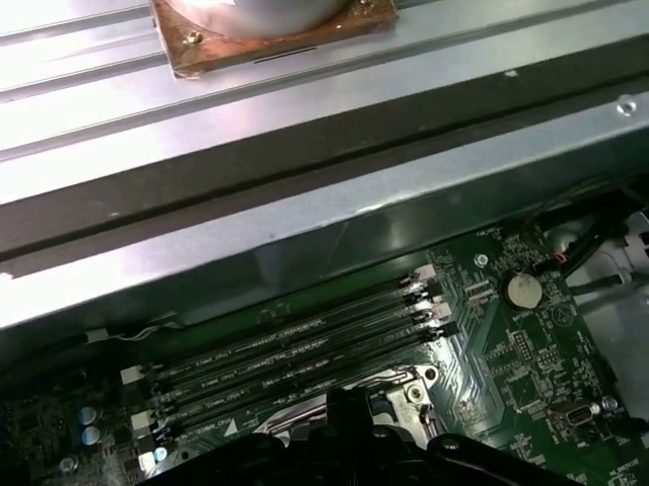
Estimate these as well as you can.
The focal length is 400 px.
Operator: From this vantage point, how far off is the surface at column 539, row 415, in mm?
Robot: 210
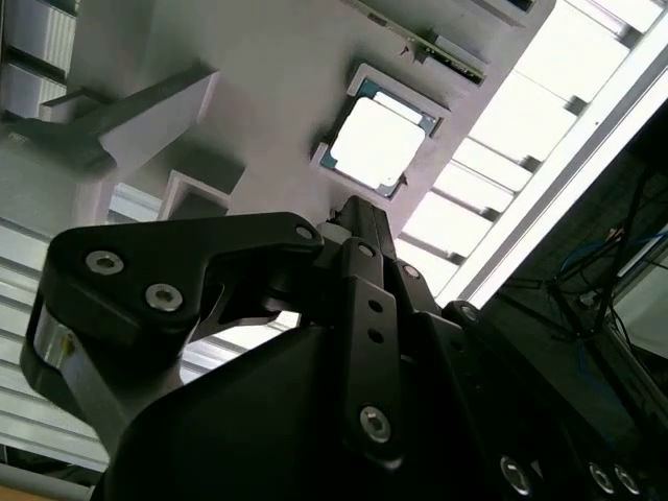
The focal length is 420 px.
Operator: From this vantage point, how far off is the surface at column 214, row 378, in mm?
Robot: 69
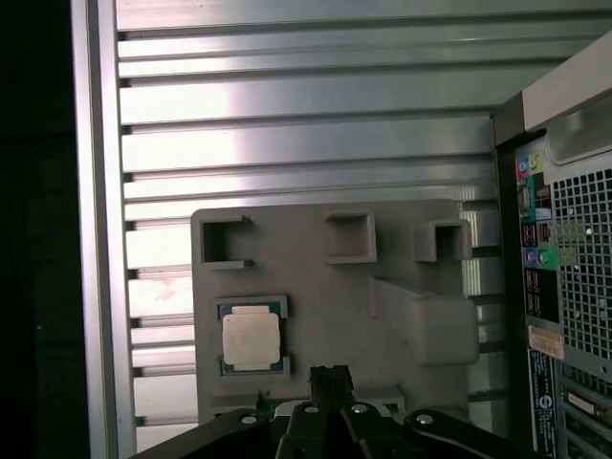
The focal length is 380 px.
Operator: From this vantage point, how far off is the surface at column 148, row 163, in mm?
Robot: 312
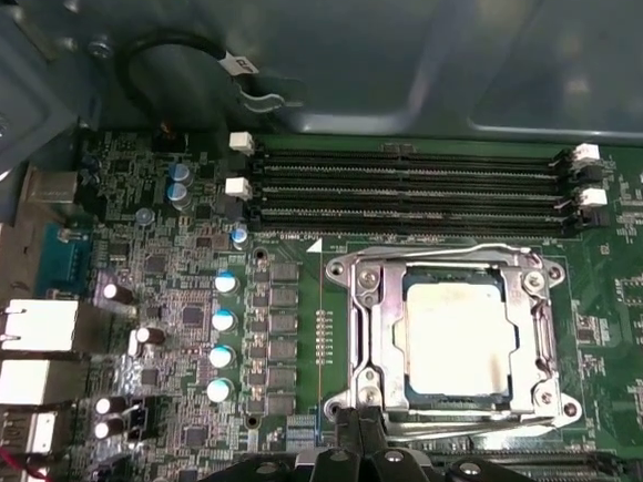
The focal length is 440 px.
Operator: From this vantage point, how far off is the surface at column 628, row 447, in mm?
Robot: 169
